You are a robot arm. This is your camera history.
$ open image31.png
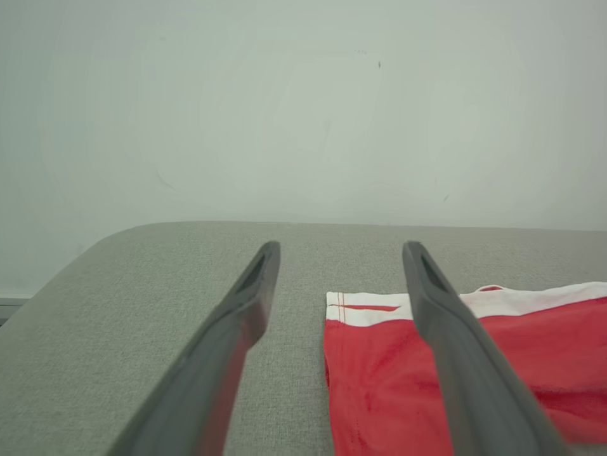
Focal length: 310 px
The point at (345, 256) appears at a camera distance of 15 inches.
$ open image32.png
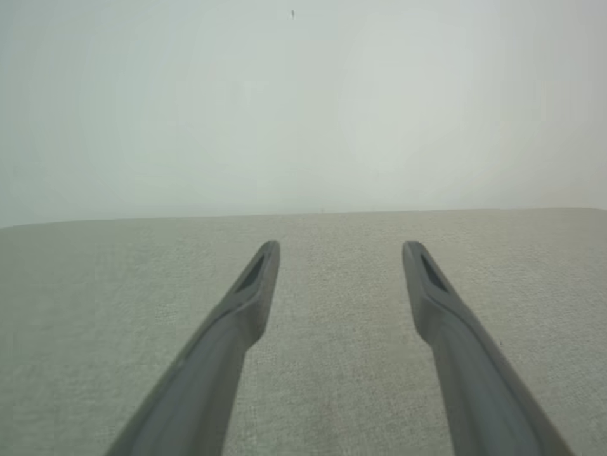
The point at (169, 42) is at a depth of 17 inches.
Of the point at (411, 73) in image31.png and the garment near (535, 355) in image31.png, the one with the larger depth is the point at (411, 73) in image31.png.
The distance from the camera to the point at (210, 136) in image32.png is 20 inches.
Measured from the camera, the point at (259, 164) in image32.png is 21 inches away.
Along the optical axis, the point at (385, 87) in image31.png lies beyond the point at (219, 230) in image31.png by 3 inches.
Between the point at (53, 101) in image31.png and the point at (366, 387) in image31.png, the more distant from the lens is the point at (53, 101) in image31.png.
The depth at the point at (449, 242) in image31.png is 17 inches.
